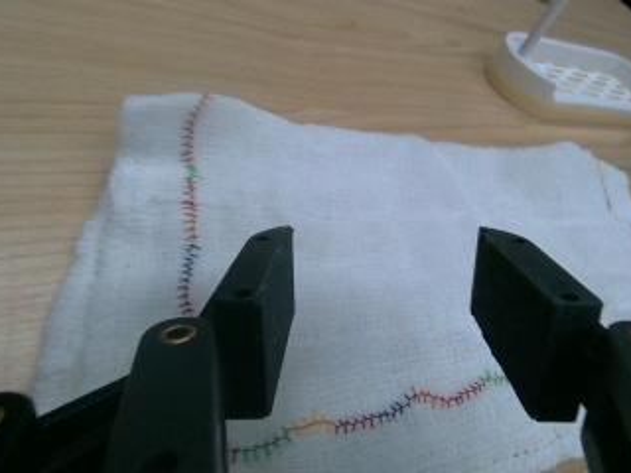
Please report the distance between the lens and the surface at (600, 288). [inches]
It's about 7.7 in away.
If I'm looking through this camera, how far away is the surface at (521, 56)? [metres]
Its depth is about 0.277 m.
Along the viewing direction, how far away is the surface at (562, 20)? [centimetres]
The surface at (562, 20) sits about 45.2 cm away.
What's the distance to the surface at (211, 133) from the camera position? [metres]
0.175 m.
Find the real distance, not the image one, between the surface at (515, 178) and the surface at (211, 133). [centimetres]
It's about 16.2 cm.
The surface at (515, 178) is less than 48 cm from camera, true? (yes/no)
yes
